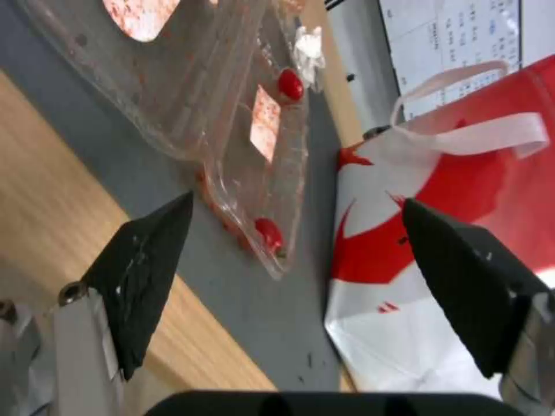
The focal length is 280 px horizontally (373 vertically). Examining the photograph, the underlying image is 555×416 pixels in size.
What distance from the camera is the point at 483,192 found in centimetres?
27.3

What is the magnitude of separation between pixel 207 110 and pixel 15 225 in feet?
0.422

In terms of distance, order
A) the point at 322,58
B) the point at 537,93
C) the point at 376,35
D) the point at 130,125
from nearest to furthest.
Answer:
the point at 130,125 < the point at 537,93 < the point at 322,58 < the point at 376,35

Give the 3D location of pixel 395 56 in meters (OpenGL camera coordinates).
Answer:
(1.099, 1.066, -2.595)

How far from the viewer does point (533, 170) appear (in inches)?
10.04

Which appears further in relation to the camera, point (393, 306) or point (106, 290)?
point (393, 306)

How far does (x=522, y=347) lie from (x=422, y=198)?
0.255m

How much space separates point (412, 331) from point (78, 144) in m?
0.318

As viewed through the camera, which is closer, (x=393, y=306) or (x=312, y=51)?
(x=393, y=306)

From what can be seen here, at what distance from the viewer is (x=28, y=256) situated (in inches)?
4.31

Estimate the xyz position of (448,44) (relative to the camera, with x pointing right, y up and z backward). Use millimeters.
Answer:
(1504, 1089, -2439)

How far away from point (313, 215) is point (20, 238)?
0.288 metres

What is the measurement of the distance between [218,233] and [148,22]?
11.0 cm

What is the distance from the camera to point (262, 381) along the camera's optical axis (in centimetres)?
21.6

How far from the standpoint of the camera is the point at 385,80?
9.468 ft

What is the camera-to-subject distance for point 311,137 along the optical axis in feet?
1.310

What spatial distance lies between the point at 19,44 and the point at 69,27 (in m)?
0.024

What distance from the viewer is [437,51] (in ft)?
8.388

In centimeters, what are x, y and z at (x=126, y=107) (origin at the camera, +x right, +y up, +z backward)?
(-8.3, 4.2, -15.4)

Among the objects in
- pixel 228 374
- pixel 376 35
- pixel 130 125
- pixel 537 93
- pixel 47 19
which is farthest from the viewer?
pixel 376 35

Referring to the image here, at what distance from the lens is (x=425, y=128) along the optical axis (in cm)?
35.2

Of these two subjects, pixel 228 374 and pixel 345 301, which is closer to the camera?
pixel 228 374

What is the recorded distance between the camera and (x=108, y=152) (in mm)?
142
